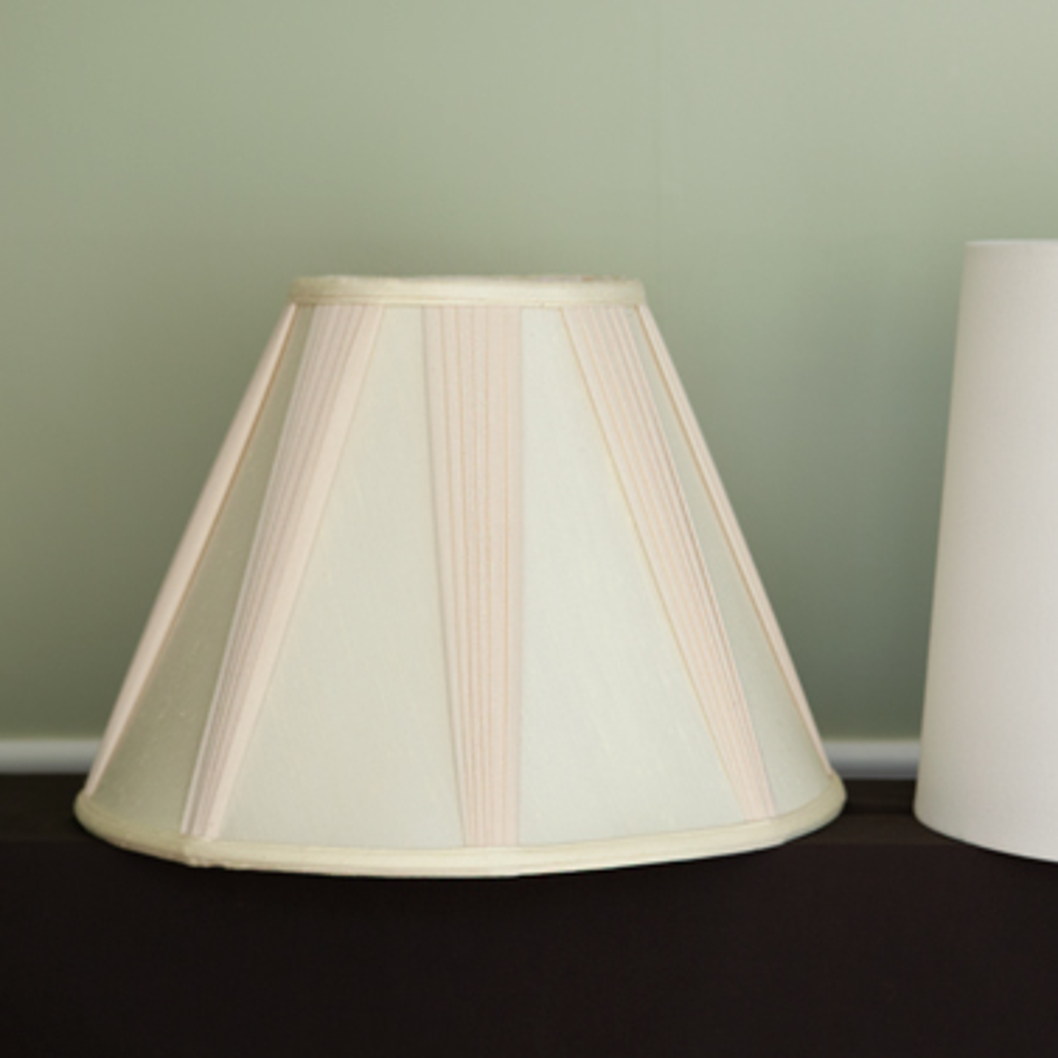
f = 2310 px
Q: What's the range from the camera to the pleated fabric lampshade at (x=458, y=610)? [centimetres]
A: 107 cm or so.
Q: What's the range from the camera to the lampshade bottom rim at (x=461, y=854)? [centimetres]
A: 106 cm or so.
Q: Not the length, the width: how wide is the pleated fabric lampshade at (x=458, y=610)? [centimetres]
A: The pleated fabric lampshade at (x=458, y=610): about 30 cm.
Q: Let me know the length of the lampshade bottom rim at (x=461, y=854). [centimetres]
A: I make the lampshade bottom rim at (x=461, y=854) about 35 cm.
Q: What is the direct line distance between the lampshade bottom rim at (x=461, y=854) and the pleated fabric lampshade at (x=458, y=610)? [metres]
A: It comes to 0.11 m.
